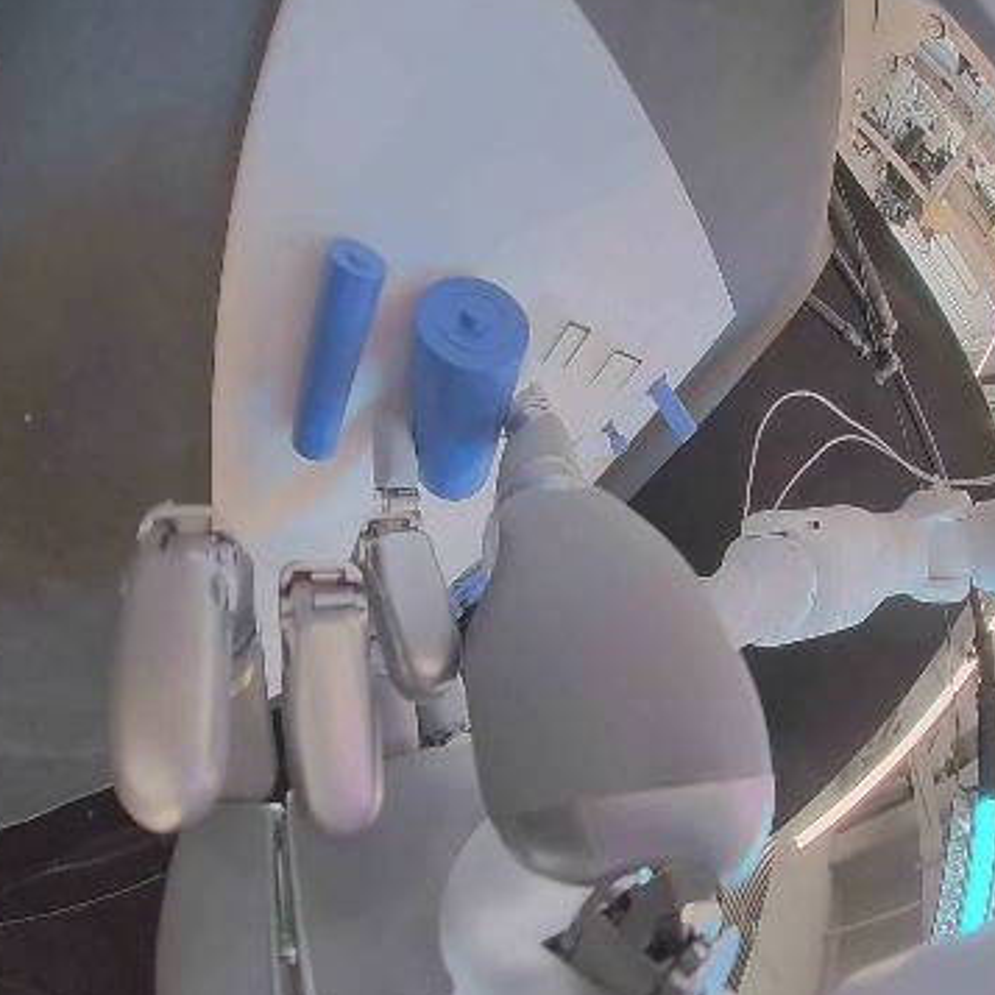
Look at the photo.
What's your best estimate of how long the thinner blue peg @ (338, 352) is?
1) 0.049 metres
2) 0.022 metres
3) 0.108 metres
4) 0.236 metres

1

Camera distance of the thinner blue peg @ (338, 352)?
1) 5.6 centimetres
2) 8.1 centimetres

2

